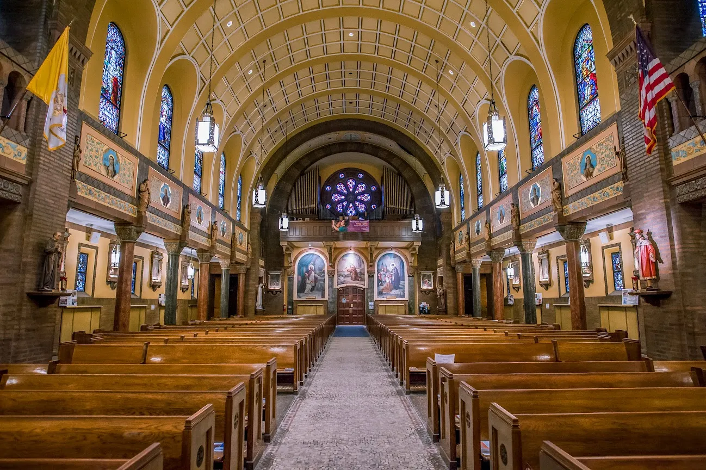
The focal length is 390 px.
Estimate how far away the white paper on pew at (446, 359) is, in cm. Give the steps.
Edges: (434, 358), (454, 358)
True span ≈ 25.9 cm
Apparent span = 454 − 434 = 20 px
Distance from the camera = focal length × true span / apparent span = 390 × 25.9 / 20 = 505.1 cm
